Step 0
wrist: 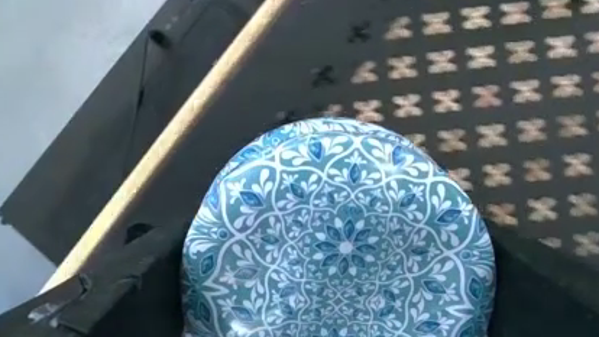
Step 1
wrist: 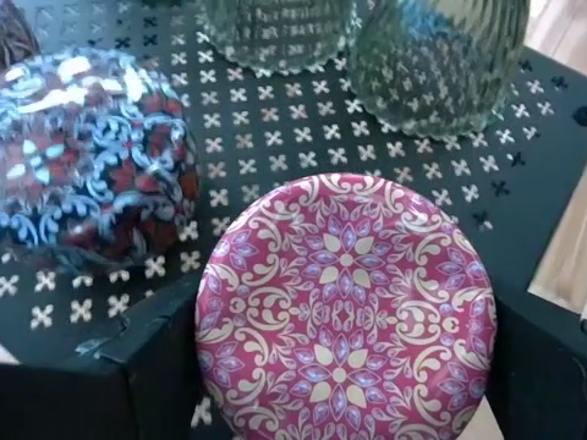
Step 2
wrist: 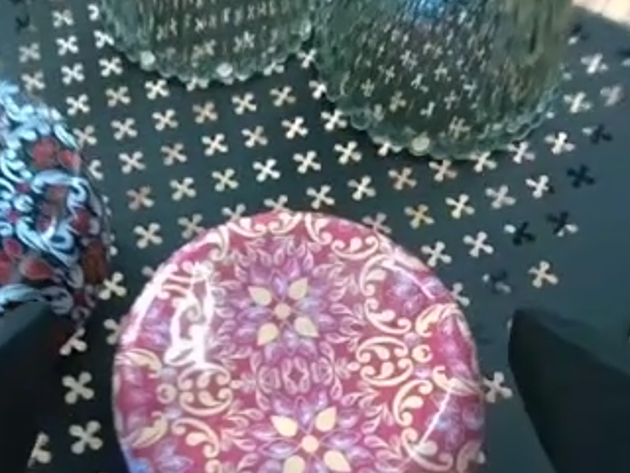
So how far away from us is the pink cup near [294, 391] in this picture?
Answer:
Maybe 3.9 inches.
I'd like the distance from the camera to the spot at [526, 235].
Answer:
6.4 inches or so.
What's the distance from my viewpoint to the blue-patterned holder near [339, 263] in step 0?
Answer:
About 3.2 inches from the camera.
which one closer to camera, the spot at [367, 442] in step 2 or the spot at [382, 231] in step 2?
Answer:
The spot at [367, 442] in step 2 is closer to the camera.
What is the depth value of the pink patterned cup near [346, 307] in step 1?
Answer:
It's about 3.2 inches away.
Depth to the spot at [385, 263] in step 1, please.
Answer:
Around 3.3 inches.
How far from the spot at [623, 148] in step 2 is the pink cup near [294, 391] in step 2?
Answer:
~4.8 inches
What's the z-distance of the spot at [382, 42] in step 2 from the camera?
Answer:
It's roughly 6.2 inches from the lens.
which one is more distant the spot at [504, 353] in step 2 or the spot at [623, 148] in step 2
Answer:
The spot at [623, 148] in step 2 is the farther one.
